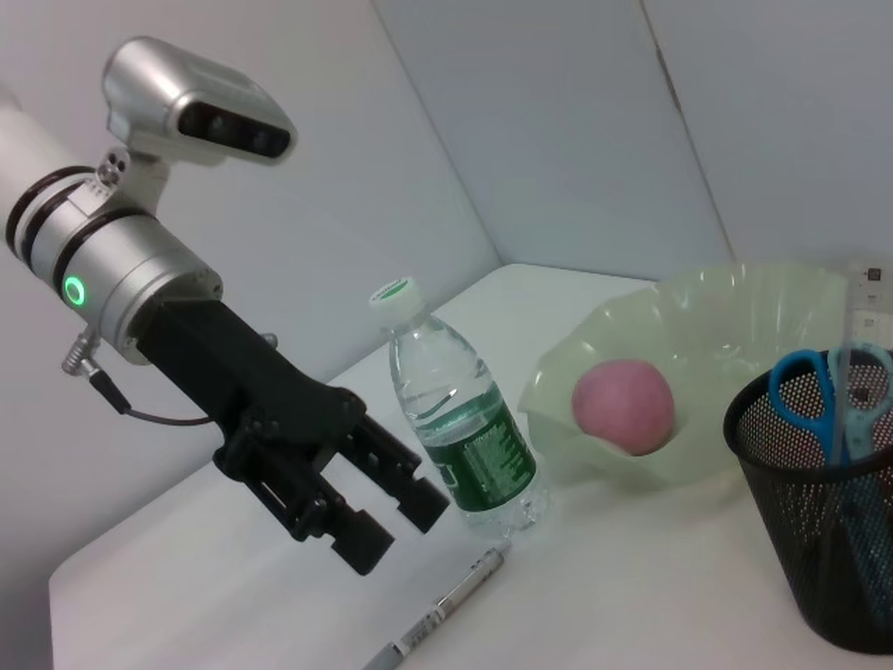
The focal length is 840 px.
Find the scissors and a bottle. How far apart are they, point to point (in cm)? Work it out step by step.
Scissors: pixel (857, 419), depth: about 35.7 cm
Bottle: pixel (456, 412), depth: about 50.5 cm
Offset in the image plane: about 16.8 cm
Depth offset = 50.5 - 35.7 = 14.8 cm
Distance = sqrt(offset in the image plane^2 + depth offset^2) = sqrt(16.8^2 + 14.8^2) = 22.4 cm
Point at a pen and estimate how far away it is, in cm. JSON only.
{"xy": [491, 561], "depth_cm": 51.9}
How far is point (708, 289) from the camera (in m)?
0.614
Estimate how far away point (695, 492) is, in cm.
50.1
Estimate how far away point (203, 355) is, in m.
0.395
